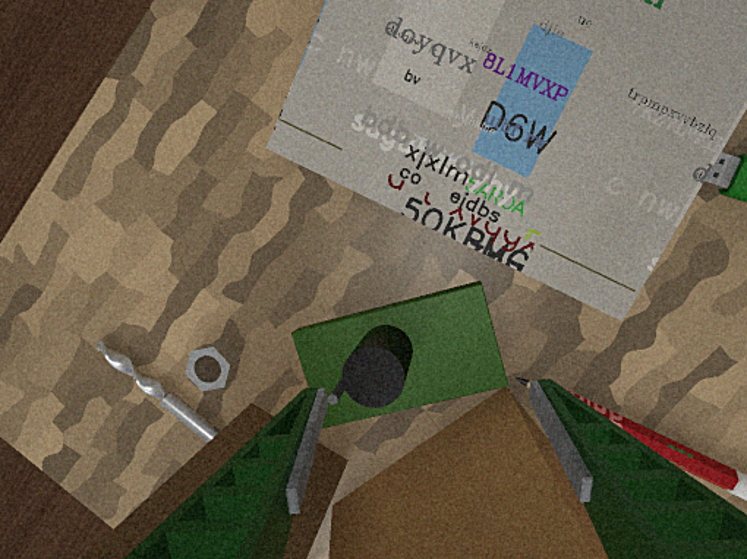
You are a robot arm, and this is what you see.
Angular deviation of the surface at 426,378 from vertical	90 degrees
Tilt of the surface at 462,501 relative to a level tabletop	72 degrees
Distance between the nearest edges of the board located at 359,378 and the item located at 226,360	3.2 cm
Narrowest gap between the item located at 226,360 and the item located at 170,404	1.5 cm
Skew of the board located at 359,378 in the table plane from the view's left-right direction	16 degrees
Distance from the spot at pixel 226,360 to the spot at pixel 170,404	3.8 cm
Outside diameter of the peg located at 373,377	2.3 cm
